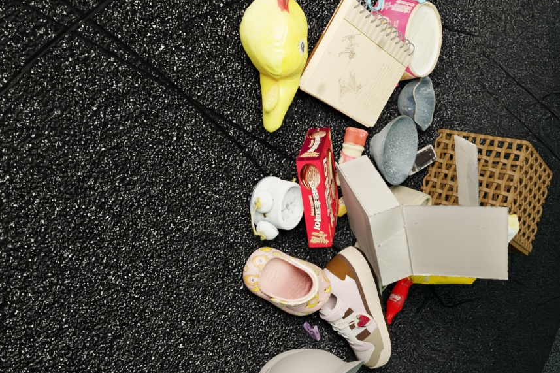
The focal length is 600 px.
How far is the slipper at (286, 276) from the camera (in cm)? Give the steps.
Edges: (244, 265), (328, 298)
True span parallel to the image plane ≈ 15.0 cm
Apparent span = √((328 - 244)² + (298 - 265)²) = 90 px
Distance from the camera = focal length · true span / apparent span = 600 · 15.0 / 90 = 100.0 cm
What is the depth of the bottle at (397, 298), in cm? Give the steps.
Edges: (408, 277), (387, 323)
True span parallel to the image plane ≈ 11.6 cm
Apparent span = √((408 - 387)² + (323 - 277)²) = 51 px
Distance from the camera = focal length · true span / apparent span = 600 · 11.6 / 51 = 136.5 cm
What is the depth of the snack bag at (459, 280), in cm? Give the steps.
Edges: (413, 283), (518, 217)
True span parallel to the image plane ≈ 26.1 cm
Apparent span = √((518 - 413)² + (283 - 217)²) = 124 px
Distance from the camera = focal length · true span / apparent span = 600 · 26.1 / 124 = 126.3 cm
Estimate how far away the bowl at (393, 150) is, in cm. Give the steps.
Edges: (397, 116), (397, 184)
True span parallel to the image plane ≈ 13.5 cm
Apparent span = 184 - 116 = 68 px
Distance from the camera = focal length · true span / apparent span = 600 · 13.5 / 68 = 119.1 cm
